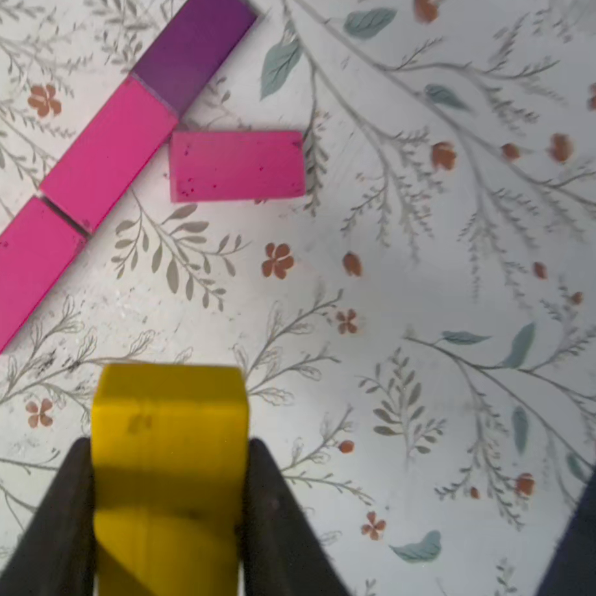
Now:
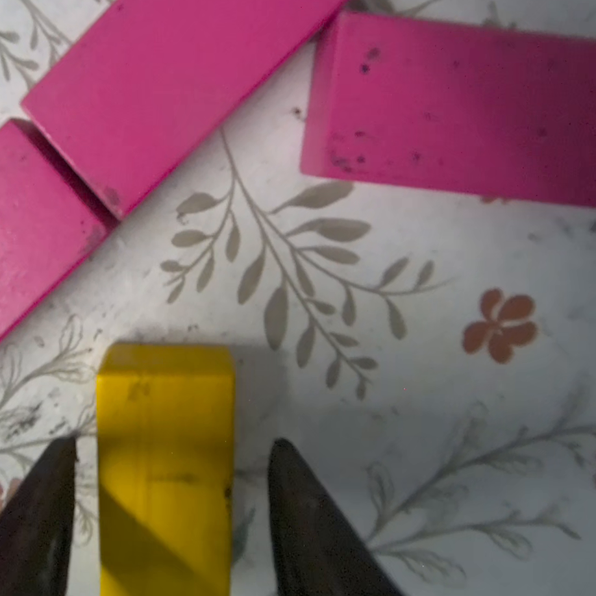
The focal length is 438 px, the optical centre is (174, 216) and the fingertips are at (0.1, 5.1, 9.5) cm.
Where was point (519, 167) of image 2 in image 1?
[258, 185]
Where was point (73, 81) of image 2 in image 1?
[61, 175]
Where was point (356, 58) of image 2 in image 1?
[182, 149]
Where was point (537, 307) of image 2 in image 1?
[291, 248]
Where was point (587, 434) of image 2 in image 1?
[329, 306]
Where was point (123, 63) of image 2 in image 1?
[84, 164]
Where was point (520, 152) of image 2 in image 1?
[256, 178]
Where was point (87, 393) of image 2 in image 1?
[80, 338]
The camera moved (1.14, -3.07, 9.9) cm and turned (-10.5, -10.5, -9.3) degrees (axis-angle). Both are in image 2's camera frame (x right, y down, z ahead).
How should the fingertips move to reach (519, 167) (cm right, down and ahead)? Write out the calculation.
Same point in image 1: (258, 185)
Lens distortion: small
Without the rotation = (258, 185) rotated by (10.5, 10.5, 9.3) degrees = (360, 121)
Shift in x = 360 - 519 = -159 px
Pixels from centre = 360 - 174 = 186 px
Depth = (focal length * move right - pixels from centre * move ahead) / shift = (438 * 1.14 - 186 * 9.9) / (-159) = (499.32 - 1841.4) / (-159) = -1342.08 / (-159) = 8.4 cm
Right of the camera = (x - centre x) * depth / focal length = (519 - 174) * 8.4 / 438 = 6.6 cm
Down from the camera = (y - centre y) * depth / focal length = (167 - 216) * 8.4 / 438 = -0.9 cm
From the fingertips = (right, down, depth) - fingertips = (6.6, -0.9, 8.4) - (0.1, 5.1, 9.5) = (6.5, -6.0, -1.1) cm
Between the fingers? no
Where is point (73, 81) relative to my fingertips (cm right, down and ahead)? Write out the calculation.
Same point in image 1: (61, 175)
Lens distortion: small
Without the rotation = (61, 175) rotated by (10.5, 10.5, 9.3) degrees = (156, 83)
Shift in x = 156 - 73 = 83 px
Pixels from centre = 156 - 174 = -18 px
Depth = (focal length * move right - pixels from centre * move ahead) / shift = (438 * 1.14 - (-18) * 9.9) / 83 = (499.32 - (-178.2)) / 83 = 677.52 / 83 = 8.2 cm
Right of the camera: about -1.9 cm
Down from the camera: about -2.3 cm
From the fingertips = (right, down, depth) - fingertips = (-1.9, -2.3, 8.2) - (0.1, 5.1, 9.5) = (-2.0, -7.4, -1.3) cm
Between the fingers? no
